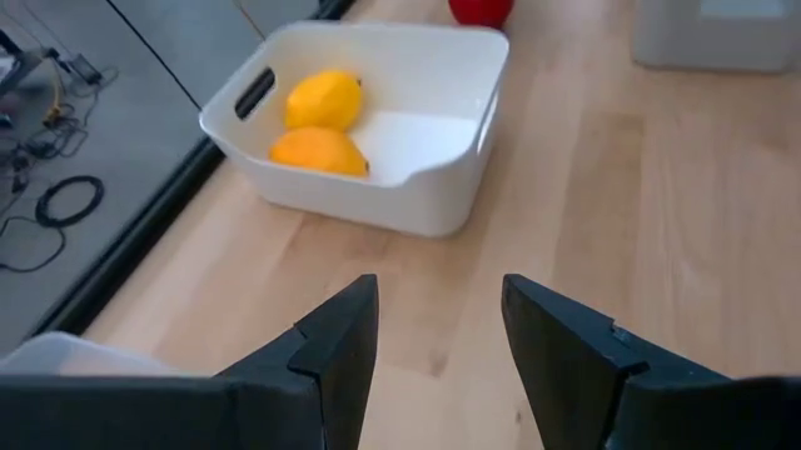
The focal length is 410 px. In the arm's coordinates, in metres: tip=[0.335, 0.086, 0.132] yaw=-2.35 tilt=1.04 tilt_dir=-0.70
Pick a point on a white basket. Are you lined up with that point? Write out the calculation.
White basket: at (376, 125)
Spot straight below the gripper: (460, 427)
Error right in the image ≈ -0.054 m
Error up in the image ≈ 0.249 m
Image right, in the arm's axes = (cos(yaw), sin(yaw)) = (cos(-2.35), sin(-2.35)) = (-0.703, -0.711)
Image up, in the arm's axes = (-sin(yaw), cos(yaw)) = (0.711, -0.703)
Move = error right · image right + error up · image up = -0.054 · (-0.703, -0.711) + 0.249 · (0.711, -0.703) = (0.215, -0.137) m
Goal = tip + move = (0.335, 0.086) + (0.215, -0.137) = (0.550, -0.051) m
Distance to move = √(0.215² + (-0.137)²) = 0.255 m
Lined up (within 0.02 m)? 0.255 ≥ 0.02, so no
